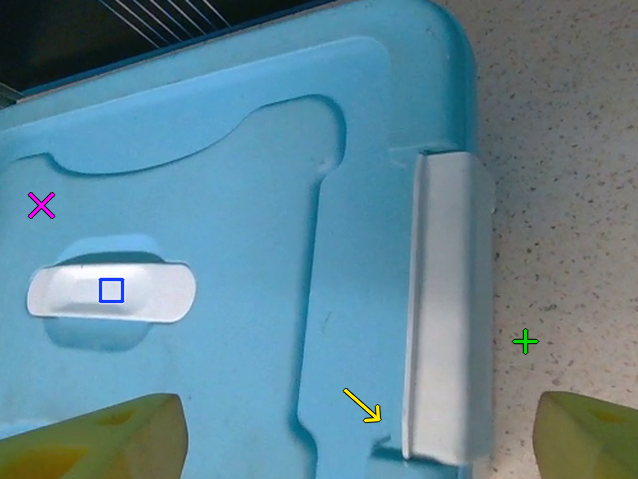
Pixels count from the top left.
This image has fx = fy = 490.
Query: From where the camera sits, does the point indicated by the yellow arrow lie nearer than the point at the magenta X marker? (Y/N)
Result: Y.
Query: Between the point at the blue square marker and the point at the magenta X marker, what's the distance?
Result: About 8.7 cm.
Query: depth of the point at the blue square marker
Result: About 22.4 cm.
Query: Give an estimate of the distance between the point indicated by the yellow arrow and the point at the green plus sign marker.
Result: About 18.2 cm.
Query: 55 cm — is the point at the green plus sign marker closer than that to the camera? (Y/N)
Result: Y.
